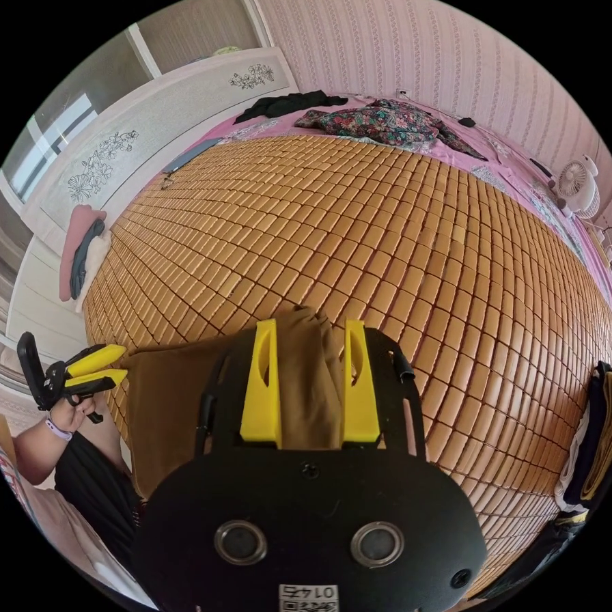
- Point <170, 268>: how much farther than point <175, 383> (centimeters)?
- approx. 9.4 cm
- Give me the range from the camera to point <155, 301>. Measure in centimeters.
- approx. 27.0 cm
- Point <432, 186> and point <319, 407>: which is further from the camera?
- point <432, 186>
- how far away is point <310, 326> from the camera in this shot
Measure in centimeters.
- approx. 20.4 cm
